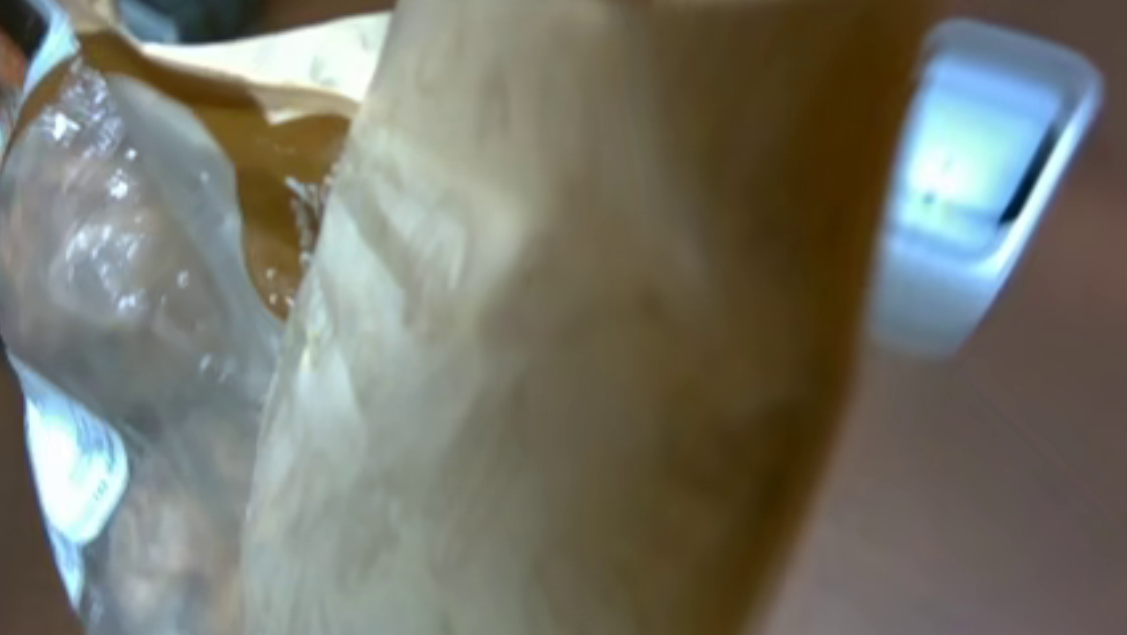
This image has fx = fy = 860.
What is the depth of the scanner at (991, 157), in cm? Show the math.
Real size ≈ 15.5 cm
Endpoints: (942, 355), (1023, 35)
Apparent size = √((1023 − 942)² + (355 − 35)²) = 330 px
Distance = focal length × real size ÷ apparent size = 860 × 15.5 ÷ 330 = 40.4 cm
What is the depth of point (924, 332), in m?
0.43
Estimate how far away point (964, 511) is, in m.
0.39
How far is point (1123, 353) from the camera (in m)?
0.41
